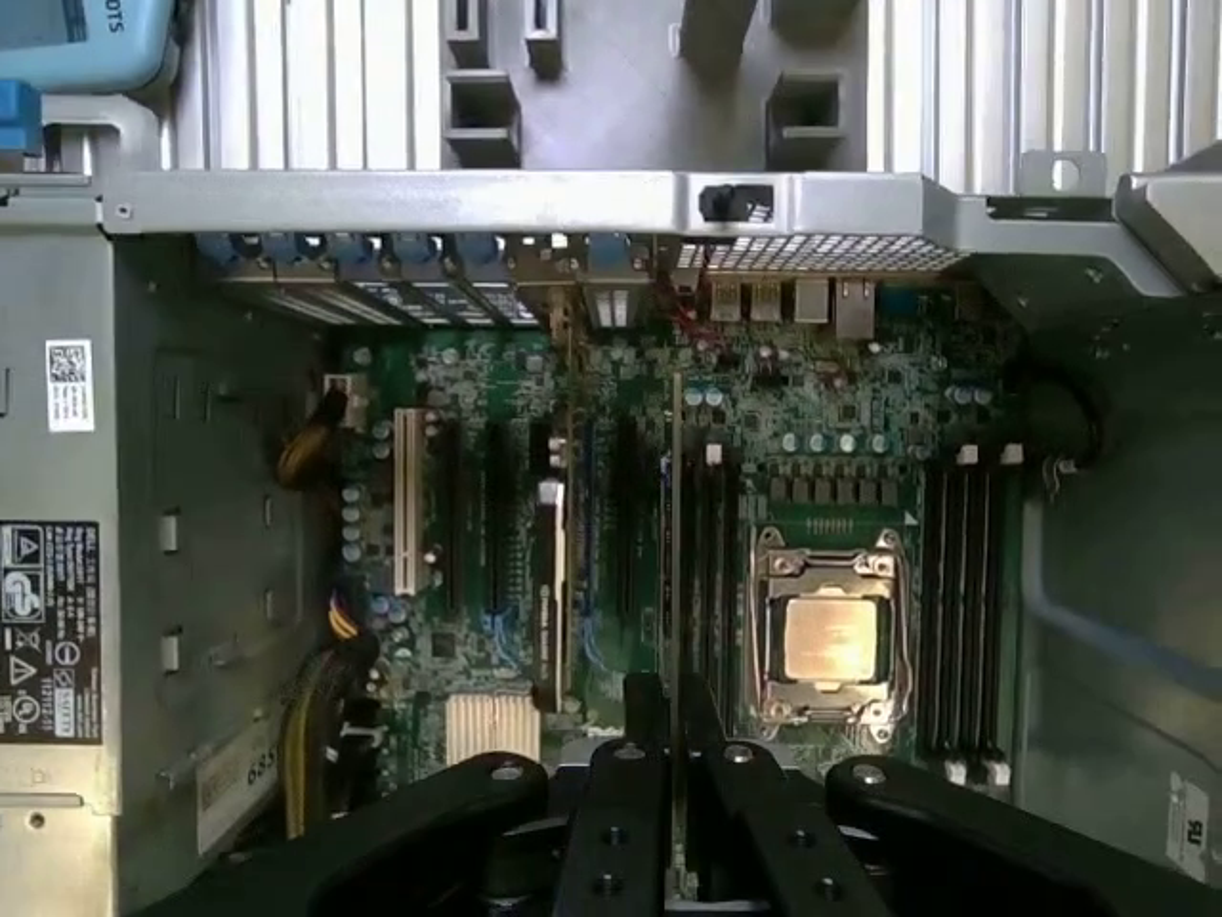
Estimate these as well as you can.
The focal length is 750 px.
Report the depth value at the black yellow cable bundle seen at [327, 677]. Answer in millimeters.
281 mm.

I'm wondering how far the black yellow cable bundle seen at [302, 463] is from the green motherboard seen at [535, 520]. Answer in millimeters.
93 mm.

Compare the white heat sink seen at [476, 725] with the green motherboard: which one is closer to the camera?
The green motherboard.

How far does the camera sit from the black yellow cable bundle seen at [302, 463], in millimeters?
290 mm.

